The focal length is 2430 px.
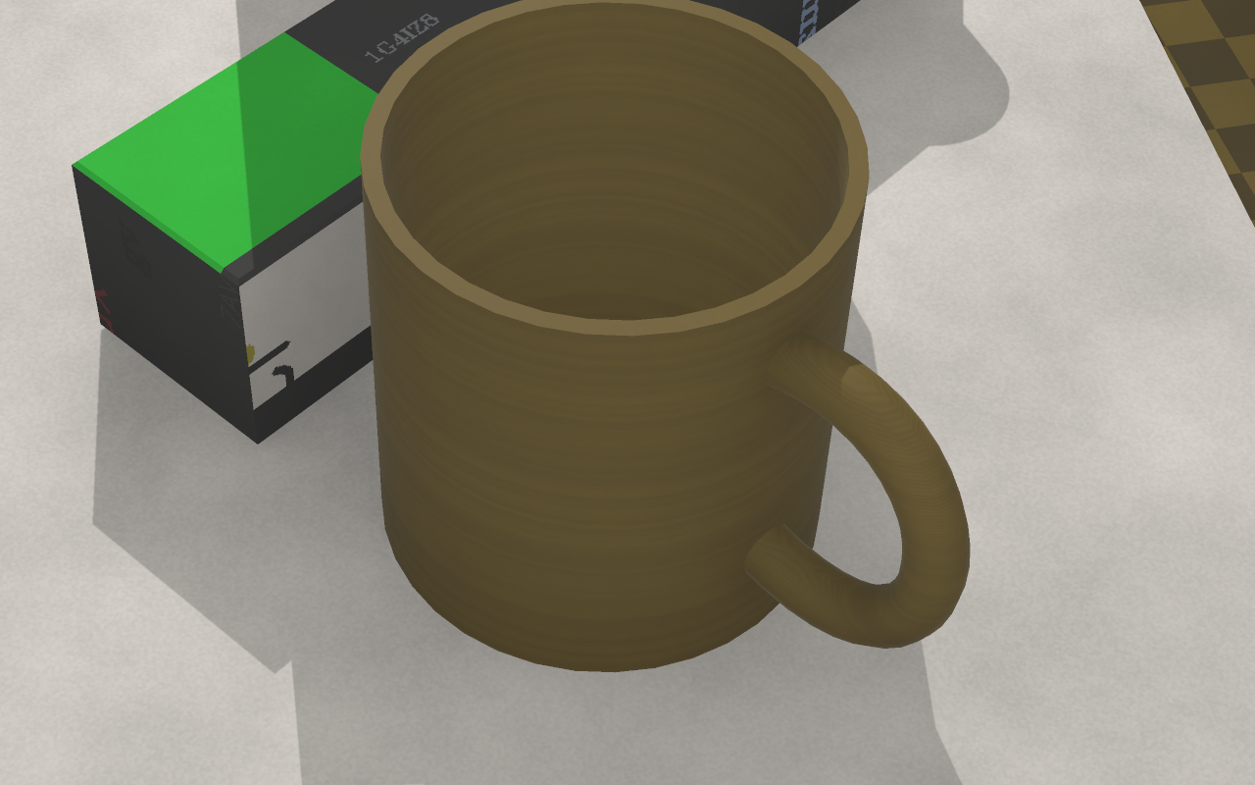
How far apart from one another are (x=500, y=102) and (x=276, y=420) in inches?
2.91

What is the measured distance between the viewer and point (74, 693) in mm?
393

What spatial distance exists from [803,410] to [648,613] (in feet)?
0.142

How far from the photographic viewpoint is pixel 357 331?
43.4cm

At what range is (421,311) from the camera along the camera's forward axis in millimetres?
354

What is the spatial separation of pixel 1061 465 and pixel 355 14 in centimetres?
15.2

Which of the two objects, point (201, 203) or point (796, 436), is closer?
point (796, 436)

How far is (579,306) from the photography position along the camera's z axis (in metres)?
0.441

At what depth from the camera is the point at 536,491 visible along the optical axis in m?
0.367

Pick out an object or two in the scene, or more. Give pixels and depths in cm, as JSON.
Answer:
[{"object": "mug", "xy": [634, 427], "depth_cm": 35.5}]

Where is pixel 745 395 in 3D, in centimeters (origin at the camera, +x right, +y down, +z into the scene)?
(1.7, 0.1, 35.8)

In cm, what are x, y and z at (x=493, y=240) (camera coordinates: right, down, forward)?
(-2.3, -2.6, 42.0)

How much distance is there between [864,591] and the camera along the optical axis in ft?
1.234

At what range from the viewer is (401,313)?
0.360 m

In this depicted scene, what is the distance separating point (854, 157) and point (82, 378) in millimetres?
155

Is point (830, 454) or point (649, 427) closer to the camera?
point (649, 427)

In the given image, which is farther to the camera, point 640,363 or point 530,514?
point 530,514

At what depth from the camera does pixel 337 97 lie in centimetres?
43.1
